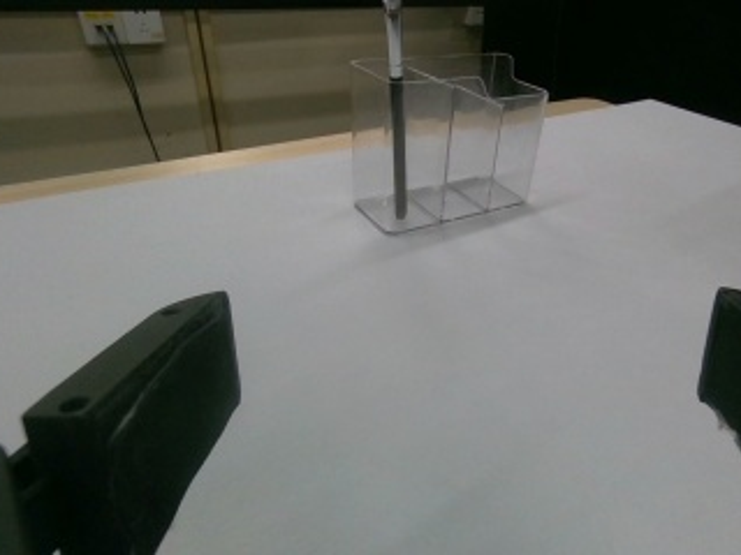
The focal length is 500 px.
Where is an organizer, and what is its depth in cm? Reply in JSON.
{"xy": [471, 109], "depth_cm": 31.7}
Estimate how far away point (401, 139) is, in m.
0.30
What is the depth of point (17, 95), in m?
1.10
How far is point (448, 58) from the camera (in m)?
0.36
